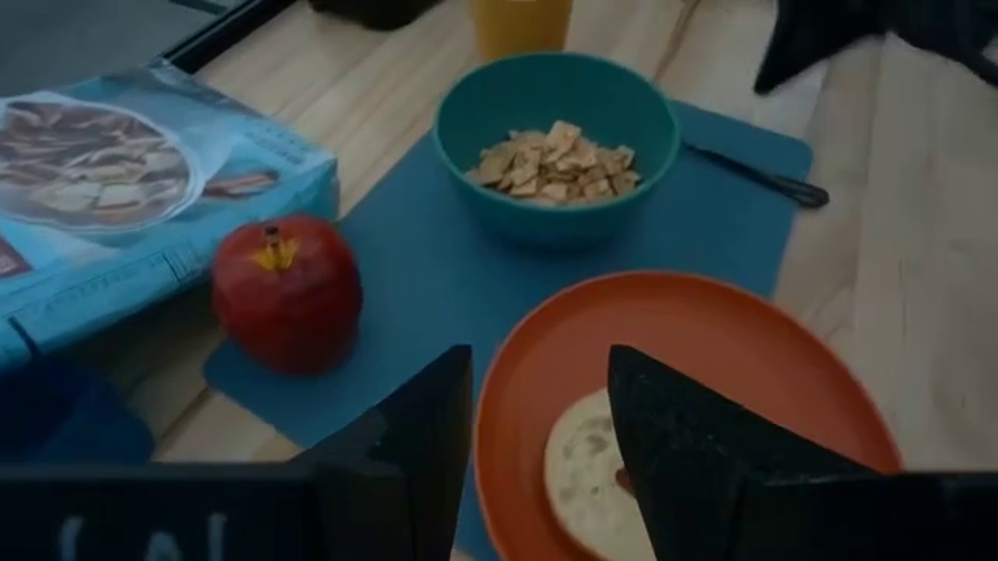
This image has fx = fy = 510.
To reach the red apple, the hand has to go left.
From the wrist cam's viewpoint, getting the tool on the bowl at (527, 91) means going up.
In the pointing direction, the distance still to close between the jaws and the red apple is 11.6 centimeters.
Counting only the direction the gripper points, the bowl at (527, 91) is ahead of the jaw tips by 29.6 centimeters.
